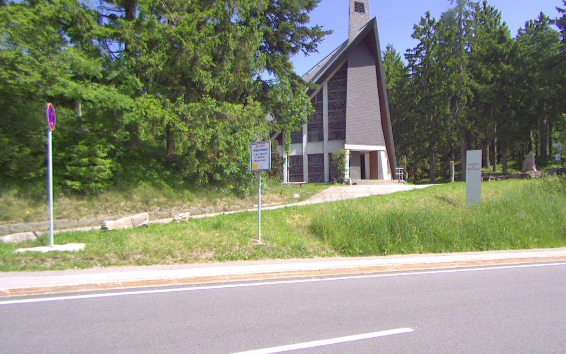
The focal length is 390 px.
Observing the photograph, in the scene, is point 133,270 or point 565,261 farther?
point 565,261

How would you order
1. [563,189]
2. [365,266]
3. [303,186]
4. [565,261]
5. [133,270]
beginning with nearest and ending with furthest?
[133,270] → [365,266] → [565,261] → [563,189] → [303,186]

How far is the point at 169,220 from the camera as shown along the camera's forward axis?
12124 mm

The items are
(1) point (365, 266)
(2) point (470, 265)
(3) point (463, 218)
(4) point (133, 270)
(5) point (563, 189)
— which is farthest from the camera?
(5) point (563, 189)

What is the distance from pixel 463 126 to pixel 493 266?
36433 millimetres

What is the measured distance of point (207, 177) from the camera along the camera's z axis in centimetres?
1869

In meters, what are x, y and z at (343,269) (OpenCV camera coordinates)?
(1.34, 1.98, 8.56)

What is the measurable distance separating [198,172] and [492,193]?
13.4m

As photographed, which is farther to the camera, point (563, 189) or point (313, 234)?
point (563, 189)

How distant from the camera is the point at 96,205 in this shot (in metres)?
14.6

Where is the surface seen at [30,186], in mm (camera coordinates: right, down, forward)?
(-9090, 338, 14559)

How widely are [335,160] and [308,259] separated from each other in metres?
23.0

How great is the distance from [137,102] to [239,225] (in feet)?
20.1

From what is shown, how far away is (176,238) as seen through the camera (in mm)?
10141

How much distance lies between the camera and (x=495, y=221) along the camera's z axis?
49.1 feet

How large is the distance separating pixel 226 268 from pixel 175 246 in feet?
7.92

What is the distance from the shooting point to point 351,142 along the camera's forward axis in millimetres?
33023

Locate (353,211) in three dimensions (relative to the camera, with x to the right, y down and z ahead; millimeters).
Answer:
(2250, 1065, 12444)

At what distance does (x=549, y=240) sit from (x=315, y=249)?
34.8ft

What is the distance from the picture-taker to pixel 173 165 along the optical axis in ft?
61.6

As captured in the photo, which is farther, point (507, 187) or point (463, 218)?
point (507, 187)

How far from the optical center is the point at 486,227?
45.9ft

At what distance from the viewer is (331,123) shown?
35081 mm
